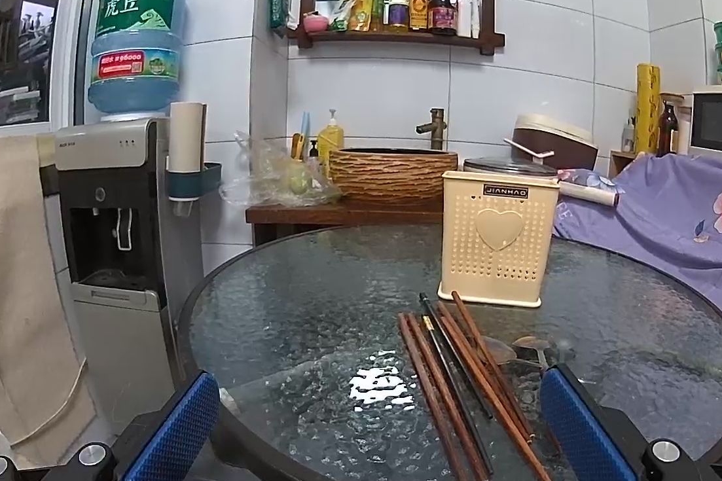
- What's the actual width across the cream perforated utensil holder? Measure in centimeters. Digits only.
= 13.0
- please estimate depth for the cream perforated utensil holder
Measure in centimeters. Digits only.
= 45.5
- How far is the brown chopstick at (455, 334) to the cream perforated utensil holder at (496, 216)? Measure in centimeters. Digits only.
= 14.8
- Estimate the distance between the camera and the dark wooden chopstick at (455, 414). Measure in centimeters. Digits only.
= 28.4
